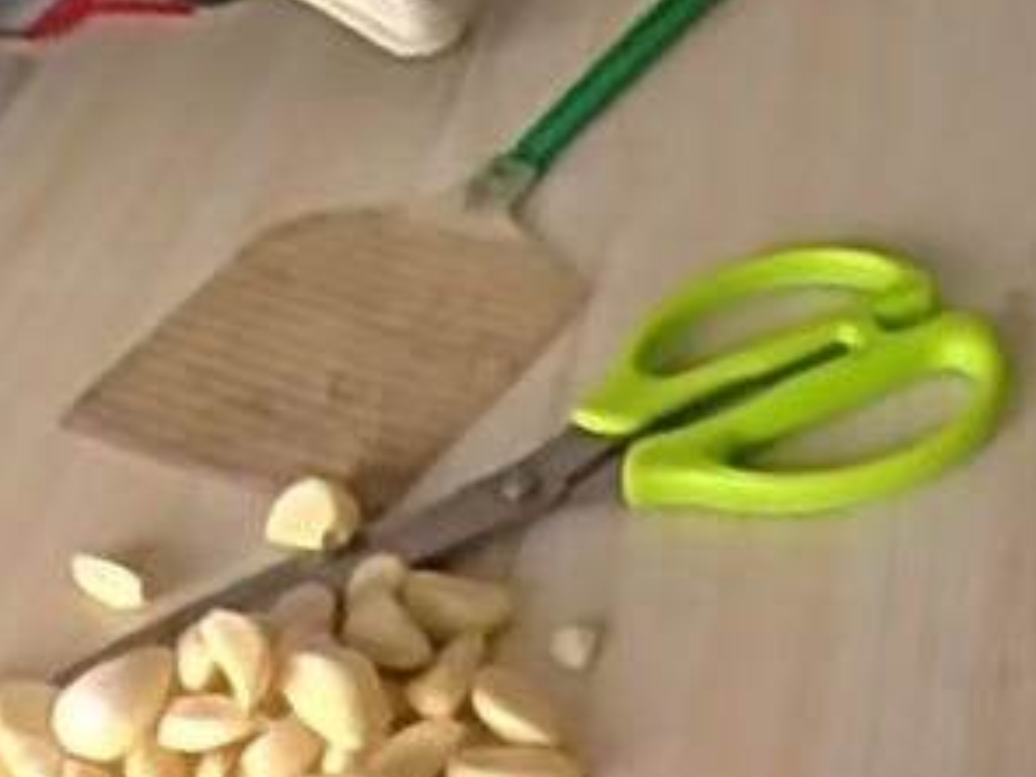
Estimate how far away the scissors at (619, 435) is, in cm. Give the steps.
Edges: (58, 673), (984, 440)
Actual size across the line of sight: about 23.6 cm
Apparent size = sqrt((984 - 58)^2 + (673 - 440)^2) = 955 px
Focal length: about 2310 px
Depth = focal length * actual size / apparent size = 2310 * 23.6 / 955 = 57.1 cm
